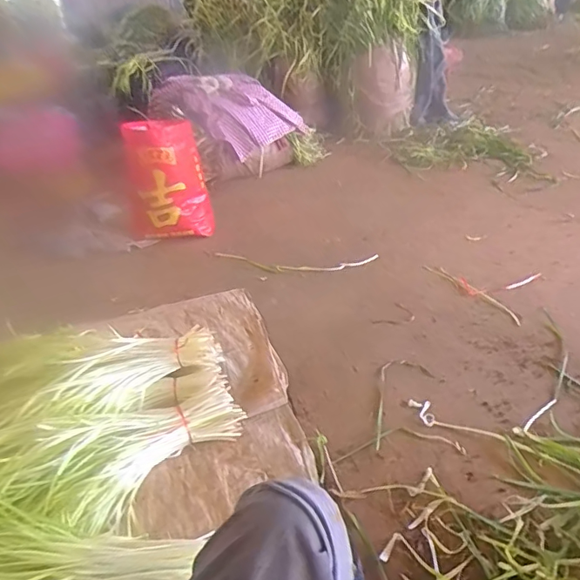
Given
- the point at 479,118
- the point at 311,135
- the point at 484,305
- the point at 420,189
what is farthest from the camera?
the point at 479,118

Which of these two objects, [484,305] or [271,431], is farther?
[484,305]

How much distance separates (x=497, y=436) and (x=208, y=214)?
1.137 metres

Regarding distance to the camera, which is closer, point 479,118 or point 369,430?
point 369,430

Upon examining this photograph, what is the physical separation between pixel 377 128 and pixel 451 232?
1.035 meters

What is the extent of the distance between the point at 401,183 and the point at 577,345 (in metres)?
1.041

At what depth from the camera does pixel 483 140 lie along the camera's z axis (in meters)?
2.292

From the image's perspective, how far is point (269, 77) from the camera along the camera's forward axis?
2.461m

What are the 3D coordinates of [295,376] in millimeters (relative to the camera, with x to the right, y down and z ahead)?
(13, 205, 1201)

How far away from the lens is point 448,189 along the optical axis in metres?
2.029

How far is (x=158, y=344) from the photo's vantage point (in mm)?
1119

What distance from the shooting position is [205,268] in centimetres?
164.3

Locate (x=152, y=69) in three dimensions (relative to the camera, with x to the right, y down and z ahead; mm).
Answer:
(-688, -1106, 2534)

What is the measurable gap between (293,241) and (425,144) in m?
0.962

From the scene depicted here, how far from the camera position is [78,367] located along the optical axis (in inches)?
41.55

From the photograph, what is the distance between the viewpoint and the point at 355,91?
98.59 inches

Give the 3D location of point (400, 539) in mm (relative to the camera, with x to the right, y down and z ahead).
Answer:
(183, 415, 849)

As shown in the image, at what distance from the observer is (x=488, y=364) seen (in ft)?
3.897

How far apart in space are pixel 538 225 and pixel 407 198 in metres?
0.481

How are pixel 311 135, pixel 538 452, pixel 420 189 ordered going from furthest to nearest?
pixel 311 135, pixel 420 189, pixel 538 452

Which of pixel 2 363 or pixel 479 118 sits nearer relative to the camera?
pixel 2 363

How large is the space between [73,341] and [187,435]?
348mm

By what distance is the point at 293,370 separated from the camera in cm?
122.2
